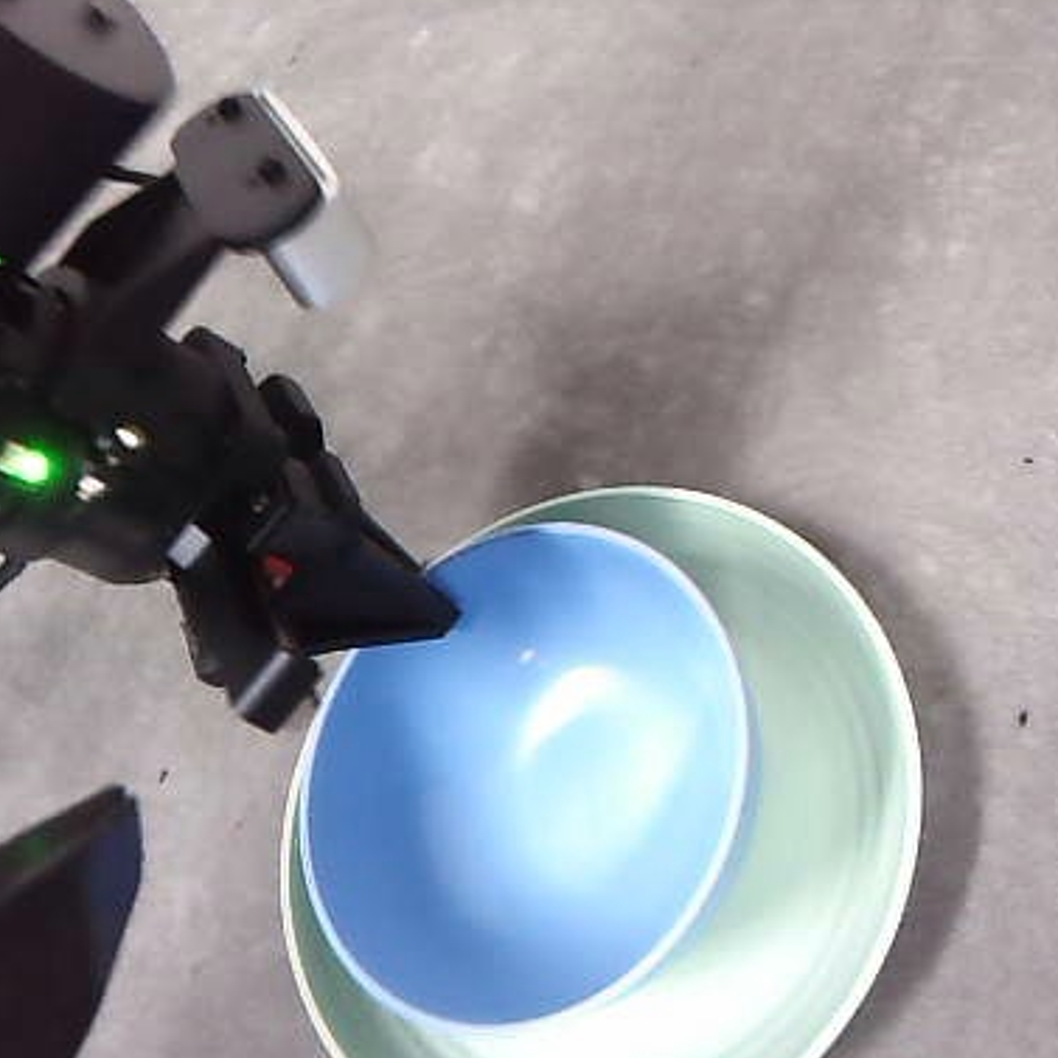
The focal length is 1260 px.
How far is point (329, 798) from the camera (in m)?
0.361
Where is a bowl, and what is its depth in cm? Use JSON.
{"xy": [523, 778], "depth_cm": 38.9}
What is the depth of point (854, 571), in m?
0.394
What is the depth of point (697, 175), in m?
0.498
